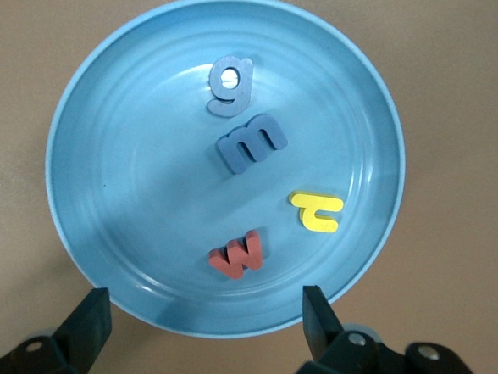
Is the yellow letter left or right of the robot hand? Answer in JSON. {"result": "right"}
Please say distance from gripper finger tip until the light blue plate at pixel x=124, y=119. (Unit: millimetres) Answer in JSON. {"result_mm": 104}
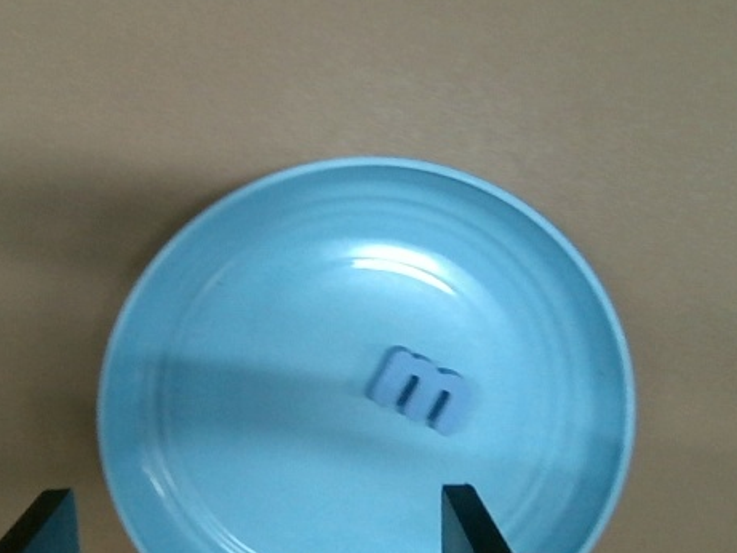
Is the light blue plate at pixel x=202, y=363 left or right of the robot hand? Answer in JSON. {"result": "left"}
